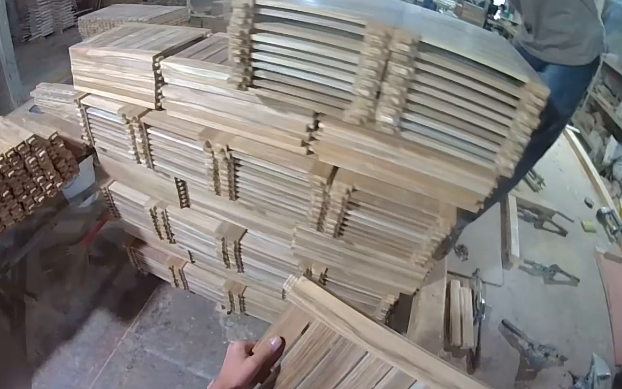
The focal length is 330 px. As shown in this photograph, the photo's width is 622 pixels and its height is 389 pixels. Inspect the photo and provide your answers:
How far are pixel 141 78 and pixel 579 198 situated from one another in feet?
7.975

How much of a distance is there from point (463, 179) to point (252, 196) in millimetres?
573

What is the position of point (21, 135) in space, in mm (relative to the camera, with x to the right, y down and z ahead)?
(-998, -193, 801)

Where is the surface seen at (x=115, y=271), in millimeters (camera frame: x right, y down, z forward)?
(-1187, 498, 1737)

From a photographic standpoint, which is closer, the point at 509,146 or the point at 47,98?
the point at 509,146

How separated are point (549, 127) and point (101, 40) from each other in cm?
141.9

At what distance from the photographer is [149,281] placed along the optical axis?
1723 mm

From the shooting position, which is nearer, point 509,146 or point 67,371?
point 509,146

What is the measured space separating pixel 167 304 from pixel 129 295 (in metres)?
0.279

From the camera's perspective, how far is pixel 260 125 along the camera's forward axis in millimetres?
788

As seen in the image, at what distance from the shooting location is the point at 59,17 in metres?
5.179

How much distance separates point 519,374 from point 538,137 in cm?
75.8

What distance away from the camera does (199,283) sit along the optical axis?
4.812 ft

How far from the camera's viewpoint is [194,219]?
112.6 cm

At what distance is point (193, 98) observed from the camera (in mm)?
798

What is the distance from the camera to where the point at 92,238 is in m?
1.730

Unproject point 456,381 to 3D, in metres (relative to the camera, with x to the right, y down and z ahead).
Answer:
(0.244, 0.304, 0.437)

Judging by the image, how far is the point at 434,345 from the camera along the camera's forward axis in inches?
34.25

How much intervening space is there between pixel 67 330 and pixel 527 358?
6.969ft

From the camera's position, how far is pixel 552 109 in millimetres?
699
